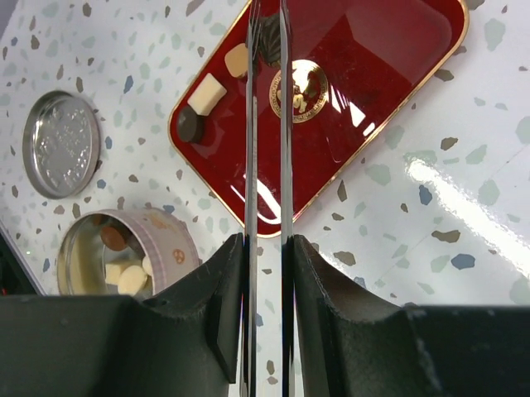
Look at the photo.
1. Which side edge of the image is the red tray seen at (367,53) not close to, left or right?
left
2. Should someone behind the camera, looking the same way, grab the red tray seen at (367,53) with their right or left hand to avoid reaching across their body?
right
3. If the camera were centred on the gold emblem seen at (310,80) and should pan to centre the chocolate seen at (190,123), which pan direction would be an error, left or right?
right
